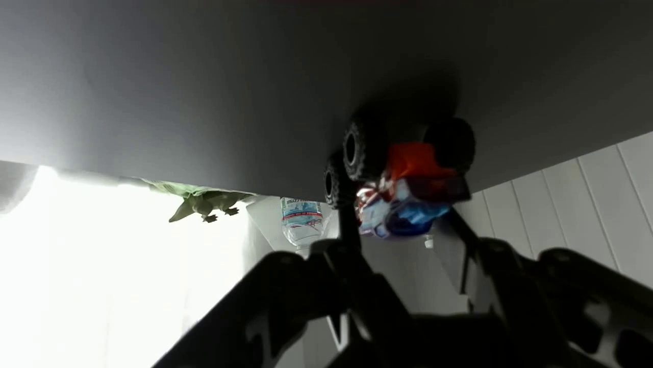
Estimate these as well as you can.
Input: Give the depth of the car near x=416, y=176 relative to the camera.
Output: Maybe 13.4 centimeters.
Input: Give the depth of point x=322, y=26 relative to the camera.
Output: Maybe 10.6 centimeters.
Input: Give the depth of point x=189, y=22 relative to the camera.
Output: Maybe 9.9 centimeters.
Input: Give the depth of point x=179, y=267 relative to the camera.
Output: Maybe 72.2 centimeters.
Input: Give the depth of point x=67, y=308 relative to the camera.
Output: Maybe 58.7 centimeters.
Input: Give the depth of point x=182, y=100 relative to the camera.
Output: Maybe 13.3 centimeters.
